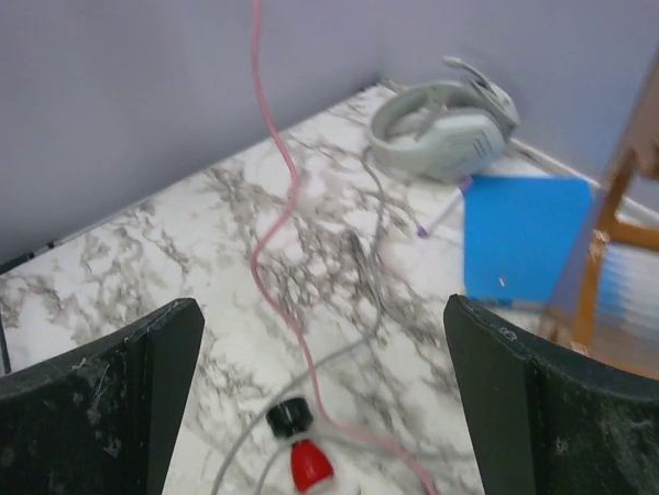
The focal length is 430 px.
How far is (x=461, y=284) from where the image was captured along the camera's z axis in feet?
1.635

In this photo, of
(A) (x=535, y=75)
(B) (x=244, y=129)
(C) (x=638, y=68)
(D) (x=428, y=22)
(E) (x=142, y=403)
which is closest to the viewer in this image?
(E) (x=142, y=403)

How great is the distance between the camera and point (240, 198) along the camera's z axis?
25.66 inches

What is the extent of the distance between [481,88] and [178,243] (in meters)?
0.472

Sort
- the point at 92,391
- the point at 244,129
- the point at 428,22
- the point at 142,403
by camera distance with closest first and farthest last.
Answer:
the point at 92,391 < the point at 142,403 < the point at 428,22 < the point at 244,129

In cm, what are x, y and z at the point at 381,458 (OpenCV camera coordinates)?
(4.7, 19.1, 38.6)

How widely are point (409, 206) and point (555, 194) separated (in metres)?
0.191

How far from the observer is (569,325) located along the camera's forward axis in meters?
0.277

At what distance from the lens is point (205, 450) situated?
0.412 meters

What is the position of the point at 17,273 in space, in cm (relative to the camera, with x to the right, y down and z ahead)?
(-44.3, 3.7, 60.9)

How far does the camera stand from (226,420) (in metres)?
0.429

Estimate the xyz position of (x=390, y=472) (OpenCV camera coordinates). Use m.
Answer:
(0.054, 0.199, 0.377)

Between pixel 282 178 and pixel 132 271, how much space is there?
0.252m

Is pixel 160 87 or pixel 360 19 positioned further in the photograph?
pixel 360 19

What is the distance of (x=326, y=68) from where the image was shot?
79.6cm

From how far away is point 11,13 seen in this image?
0.507m

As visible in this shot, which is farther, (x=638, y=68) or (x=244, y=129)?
(x=244, y=129)

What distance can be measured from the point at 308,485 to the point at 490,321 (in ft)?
1.010

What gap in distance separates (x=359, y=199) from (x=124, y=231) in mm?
347

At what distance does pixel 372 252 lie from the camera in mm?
547

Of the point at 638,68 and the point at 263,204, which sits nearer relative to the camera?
the point at 638,68

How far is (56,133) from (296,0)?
41.6 cm

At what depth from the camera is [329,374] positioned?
0.446 m
